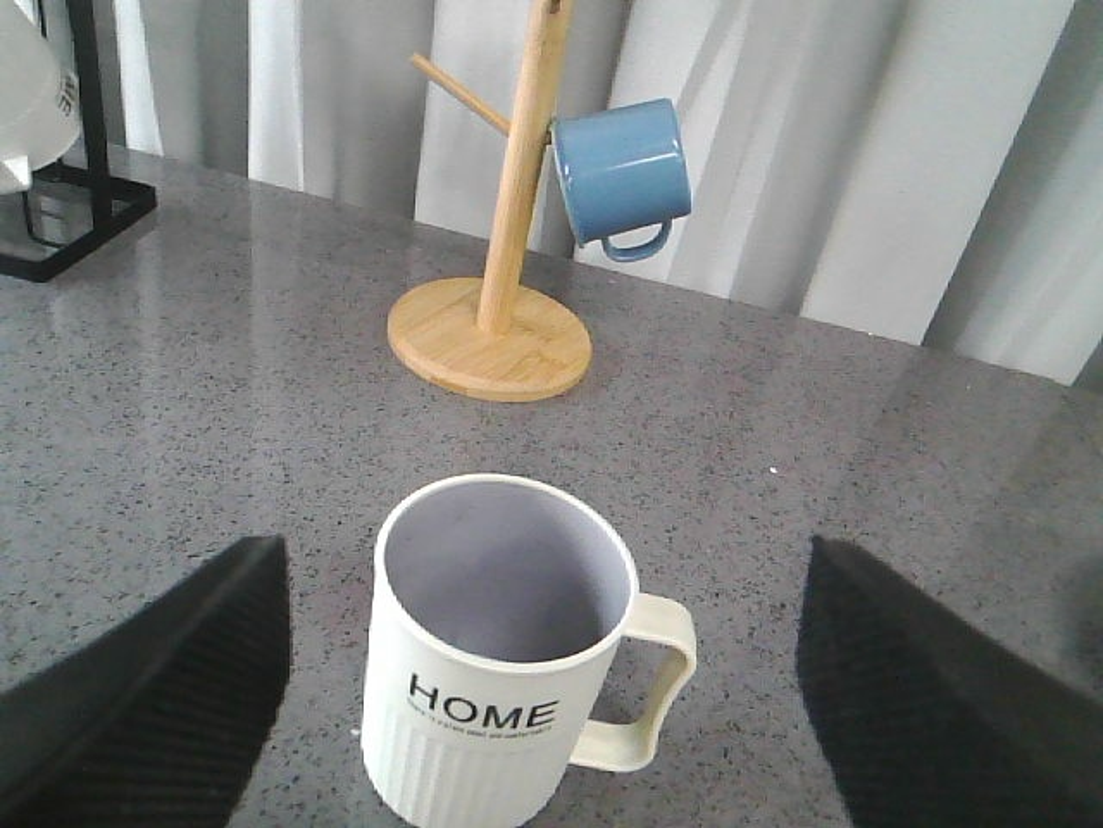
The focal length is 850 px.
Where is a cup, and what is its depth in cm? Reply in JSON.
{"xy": [507, 602], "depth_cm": 33.1}
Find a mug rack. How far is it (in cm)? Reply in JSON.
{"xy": [488, 337], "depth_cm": 53.2}
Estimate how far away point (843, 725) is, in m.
0.103
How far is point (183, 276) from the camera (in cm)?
54.0
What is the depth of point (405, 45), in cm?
63.7
